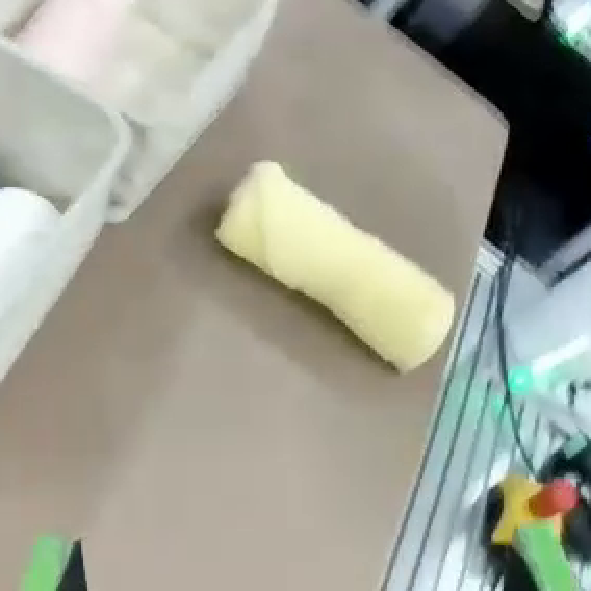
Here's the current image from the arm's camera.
Tell me if the yellow towel would slide into a 0.03 meters opening without touching the sides.
Answer:
no
Measure the yellow towel for me, longest side.
Answer:
0.212 meters
Quick one: depth of the yellow towel?
Answer:
0.599 meters
